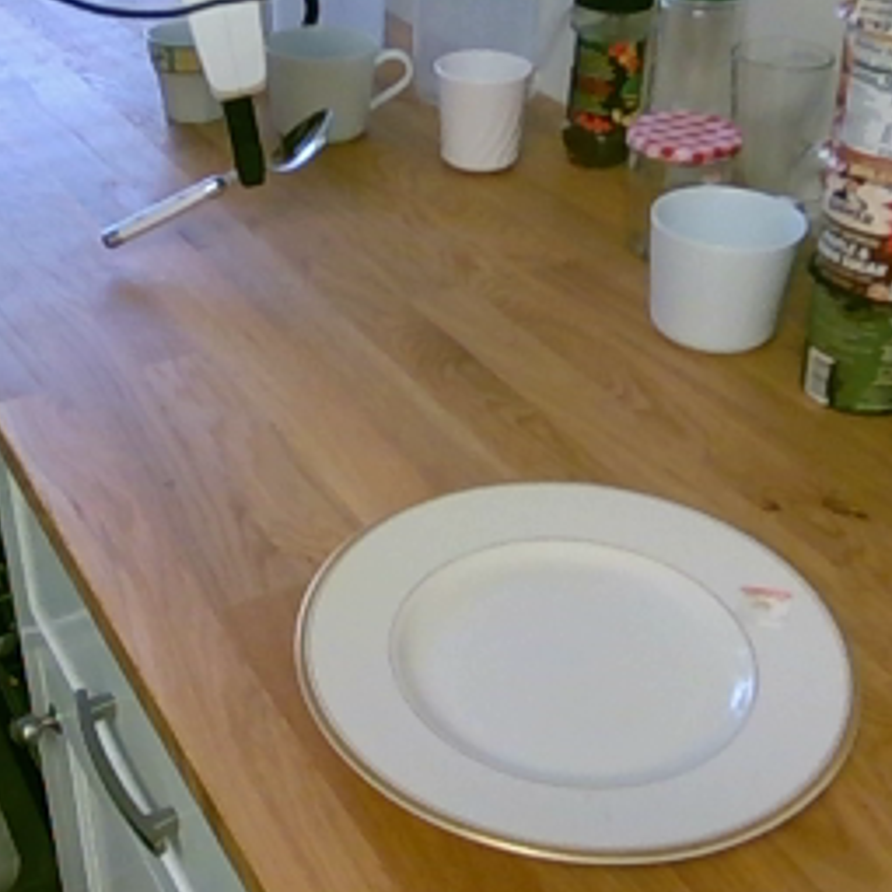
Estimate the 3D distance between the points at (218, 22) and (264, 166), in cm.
16.2
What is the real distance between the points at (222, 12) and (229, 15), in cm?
0.5
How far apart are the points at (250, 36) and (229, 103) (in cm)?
10.6
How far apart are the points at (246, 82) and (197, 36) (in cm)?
4.2
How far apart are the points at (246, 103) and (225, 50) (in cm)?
10.4
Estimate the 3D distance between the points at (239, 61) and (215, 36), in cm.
2.1
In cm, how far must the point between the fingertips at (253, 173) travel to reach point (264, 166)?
1.5
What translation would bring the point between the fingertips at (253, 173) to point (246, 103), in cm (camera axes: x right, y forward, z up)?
-0.1, -4.9, 4.0
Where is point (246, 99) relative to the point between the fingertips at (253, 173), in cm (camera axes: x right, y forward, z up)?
-0.1, -5.1, 4.2
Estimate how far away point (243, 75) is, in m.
0.851
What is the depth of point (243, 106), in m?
0.946
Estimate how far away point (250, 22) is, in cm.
83.7
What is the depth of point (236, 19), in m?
0.835
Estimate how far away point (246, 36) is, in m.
0.840
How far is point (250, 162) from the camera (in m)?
0.979
